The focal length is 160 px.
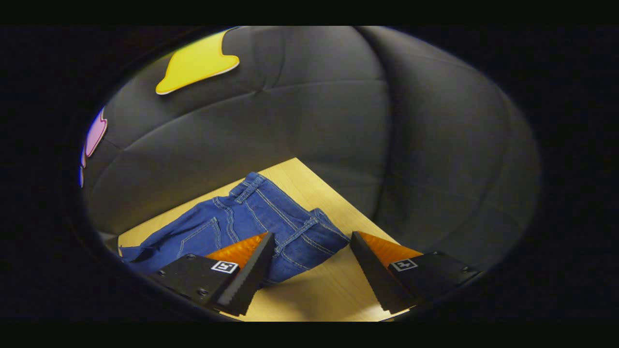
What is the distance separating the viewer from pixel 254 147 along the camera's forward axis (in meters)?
0.308

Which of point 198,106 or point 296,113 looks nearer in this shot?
point 198,106

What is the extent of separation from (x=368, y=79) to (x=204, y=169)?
1.450ft

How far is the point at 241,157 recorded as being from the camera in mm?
308

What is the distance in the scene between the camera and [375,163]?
462 mm

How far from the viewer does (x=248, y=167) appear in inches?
13.19

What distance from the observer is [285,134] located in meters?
0.319

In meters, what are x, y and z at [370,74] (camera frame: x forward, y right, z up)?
(0.267, 0.144, 0.281)

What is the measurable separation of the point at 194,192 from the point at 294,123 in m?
0.304

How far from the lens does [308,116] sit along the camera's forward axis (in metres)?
0.309

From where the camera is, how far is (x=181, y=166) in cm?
23.8

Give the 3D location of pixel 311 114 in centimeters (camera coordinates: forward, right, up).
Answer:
(30.7, 0.3, 15.4)

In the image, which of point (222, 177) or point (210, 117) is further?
point (222, 177)

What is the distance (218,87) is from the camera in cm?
17.3

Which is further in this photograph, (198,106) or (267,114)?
(267,114)

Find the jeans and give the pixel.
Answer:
(256, 217)

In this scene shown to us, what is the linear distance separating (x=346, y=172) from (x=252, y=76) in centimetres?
39.0

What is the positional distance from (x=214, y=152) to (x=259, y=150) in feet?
0.329
